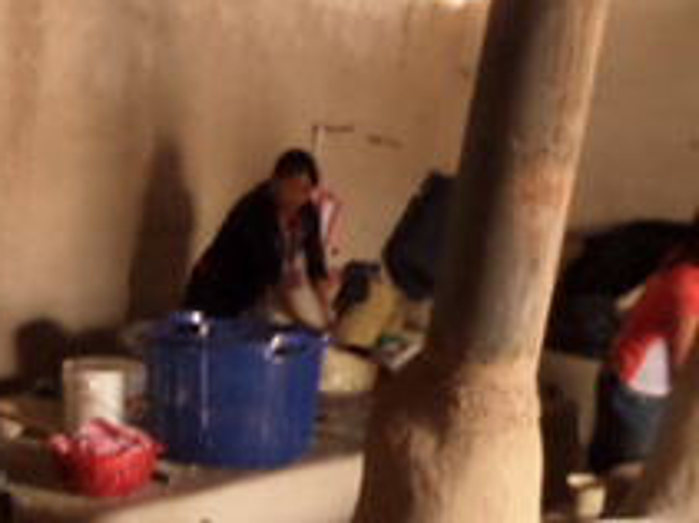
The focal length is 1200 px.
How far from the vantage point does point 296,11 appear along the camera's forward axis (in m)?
6.17

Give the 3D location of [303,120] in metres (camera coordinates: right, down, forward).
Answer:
(-0.25, -0.74, 6.32)

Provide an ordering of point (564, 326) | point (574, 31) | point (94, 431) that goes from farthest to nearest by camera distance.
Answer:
point (564, 326)
point (94, 431)
point (574, 31)

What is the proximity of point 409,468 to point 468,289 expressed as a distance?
35 centimetres

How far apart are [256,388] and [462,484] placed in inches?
45.5

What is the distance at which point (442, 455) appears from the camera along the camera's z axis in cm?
225

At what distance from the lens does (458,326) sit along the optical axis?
2.29 metres

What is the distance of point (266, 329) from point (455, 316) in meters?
1.53

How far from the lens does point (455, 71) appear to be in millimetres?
7515

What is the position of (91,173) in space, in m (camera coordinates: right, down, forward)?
(-1.13, -0.38, 5.12)

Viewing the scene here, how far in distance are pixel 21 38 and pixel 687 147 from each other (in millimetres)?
3868

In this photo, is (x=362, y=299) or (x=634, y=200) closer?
(x=362, y=299)

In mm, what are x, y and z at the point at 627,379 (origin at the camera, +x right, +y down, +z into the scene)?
(887, 380, 4006)

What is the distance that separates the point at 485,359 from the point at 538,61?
1.83ft

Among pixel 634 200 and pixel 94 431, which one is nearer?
pixel 94 431

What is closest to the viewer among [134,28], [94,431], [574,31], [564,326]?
[574,31]

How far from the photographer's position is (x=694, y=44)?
689 cm

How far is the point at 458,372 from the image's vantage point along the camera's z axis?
2276mm

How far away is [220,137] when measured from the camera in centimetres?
577

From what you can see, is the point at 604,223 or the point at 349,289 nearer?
the point at 349,289

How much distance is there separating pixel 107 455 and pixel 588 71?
1.51m

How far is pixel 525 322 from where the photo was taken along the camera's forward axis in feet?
7.53

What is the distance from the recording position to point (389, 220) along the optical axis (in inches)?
279
